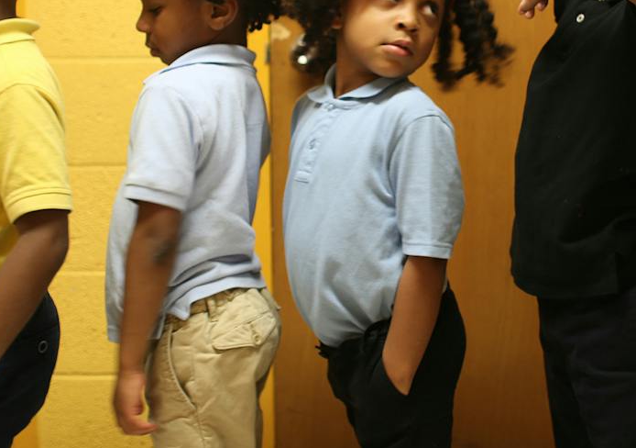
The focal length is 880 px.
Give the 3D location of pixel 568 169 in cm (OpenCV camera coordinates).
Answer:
(37, -8, 128)

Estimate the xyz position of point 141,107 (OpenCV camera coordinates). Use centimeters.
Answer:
(-27, -18, 142)

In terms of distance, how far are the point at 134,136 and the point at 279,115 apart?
0.70m

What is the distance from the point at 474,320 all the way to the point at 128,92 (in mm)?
968

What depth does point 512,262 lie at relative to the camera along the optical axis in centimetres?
143

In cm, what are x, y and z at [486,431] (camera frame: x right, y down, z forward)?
(40, 48, 210)

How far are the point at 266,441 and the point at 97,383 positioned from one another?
414 mm

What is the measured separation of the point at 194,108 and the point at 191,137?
0.15 feet

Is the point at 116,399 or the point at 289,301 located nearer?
the point at 116,399

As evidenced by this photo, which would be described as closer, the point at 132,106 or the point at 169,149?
the point at 169,149

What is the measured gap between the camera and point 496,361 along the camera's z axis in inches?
81.6

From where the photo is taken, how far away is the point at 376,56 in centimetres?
138

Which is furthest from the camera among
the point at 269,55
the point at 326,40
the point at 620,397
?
the point at 269,55

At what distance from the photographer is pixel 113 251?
4.83 feet

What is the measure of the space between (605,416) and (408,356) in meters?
0.30

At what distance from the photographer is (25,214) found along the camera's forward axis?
1328mm

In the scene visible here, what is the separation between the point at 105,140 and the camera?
6.96ft

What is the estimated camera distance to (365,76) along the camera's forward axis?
4.76 ft

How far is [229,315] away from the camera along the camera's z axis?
4.68 feet

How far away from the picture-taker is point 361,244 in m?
1.38

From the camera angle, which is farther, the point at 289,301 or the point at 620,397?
the point at 289,301

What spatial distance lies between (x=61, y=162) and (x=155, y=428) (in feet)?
1.42

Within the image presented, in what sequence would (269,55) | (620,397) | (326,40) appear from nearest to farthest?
1. (620,397)
2. (326,40)
3. (269,55)
